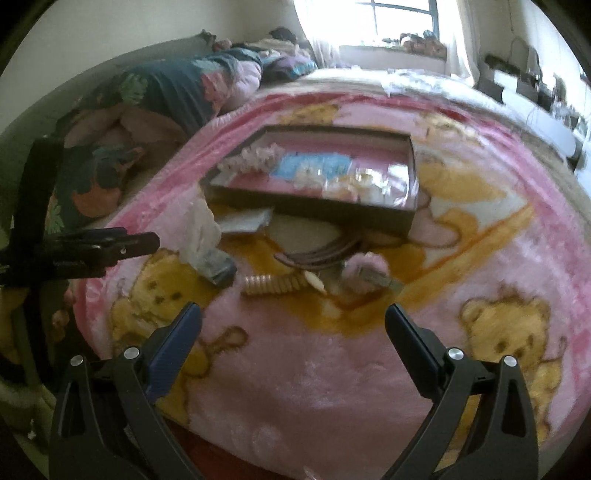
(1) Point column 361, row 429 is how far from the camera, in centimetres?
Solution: 12.0 centimetres
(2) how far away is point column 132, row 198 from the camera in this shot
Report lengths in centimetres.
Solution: 44.3 centimetres
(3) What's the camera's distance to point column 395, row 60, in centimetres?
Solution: 178.3 centimetres
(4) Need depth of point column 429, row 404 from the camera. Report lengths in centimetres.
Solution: 11.8 centimetres
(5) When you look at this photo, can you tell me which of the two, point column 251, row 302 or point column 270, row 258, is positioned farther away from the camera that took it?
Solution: Point column 270, row 258
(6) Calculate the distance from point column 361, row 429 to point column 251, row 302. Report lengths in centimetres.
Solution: 14.8 centimetres
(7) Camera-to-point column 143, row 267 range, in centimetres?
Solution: 26.2 centimetres
